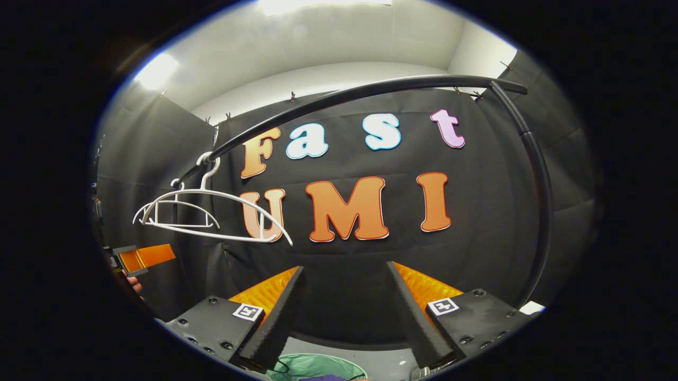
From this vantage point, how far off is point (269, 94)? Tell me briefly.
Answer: 140.1 cm.
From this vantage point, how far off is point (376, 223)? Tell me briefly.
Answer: 75.3 cm.
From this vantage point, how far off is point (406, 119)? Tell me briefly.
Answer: 79.3 cm.
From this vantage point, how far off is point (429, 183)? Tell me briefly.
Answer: 73.8 cm.
